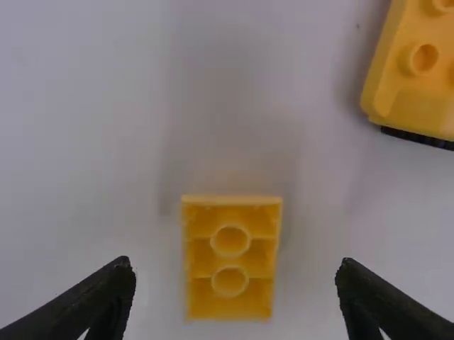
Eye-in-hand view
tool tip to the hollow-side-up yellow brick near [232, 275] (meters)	0.002
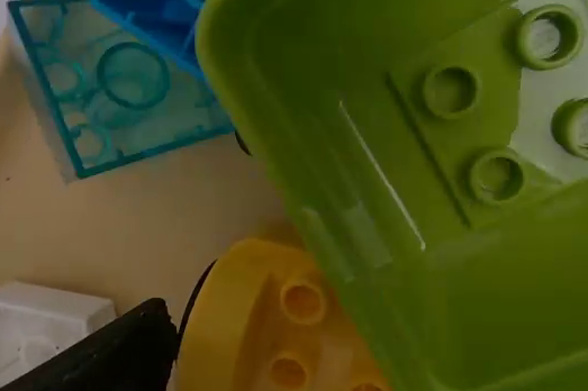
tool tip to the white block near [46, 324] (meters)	0.077
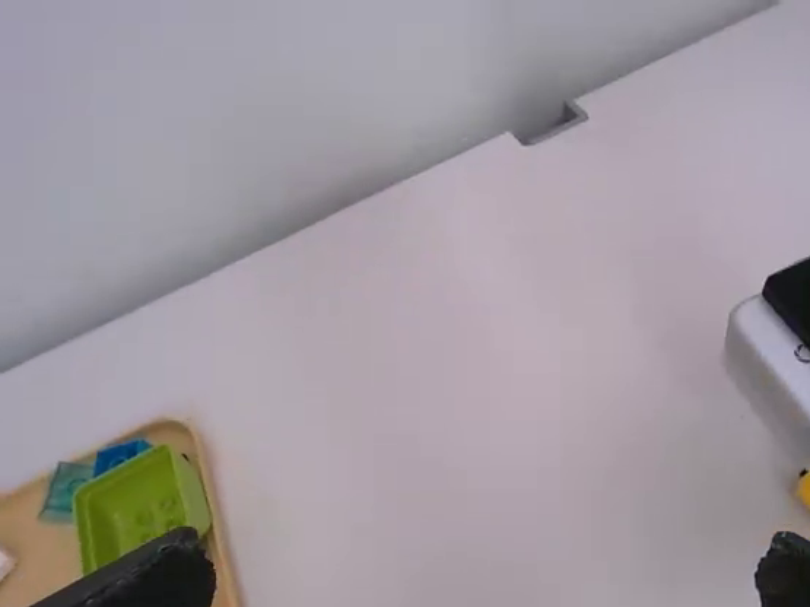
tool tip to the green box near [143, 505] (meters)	0.336
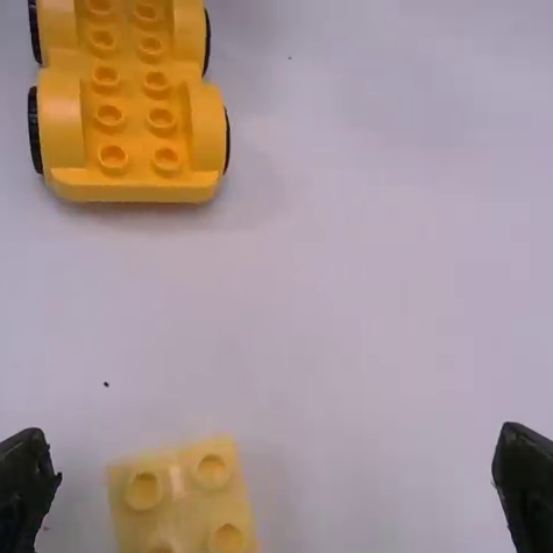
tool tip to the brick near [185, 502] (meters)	0.032
